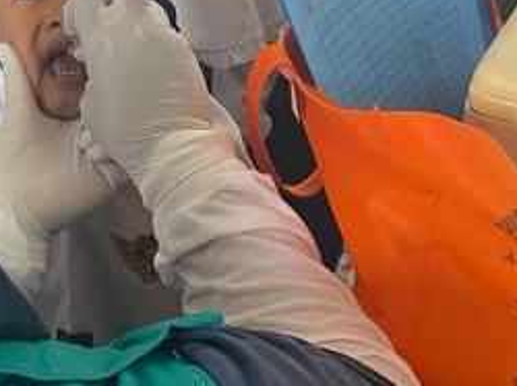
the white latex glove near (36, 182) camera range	1.5 meters
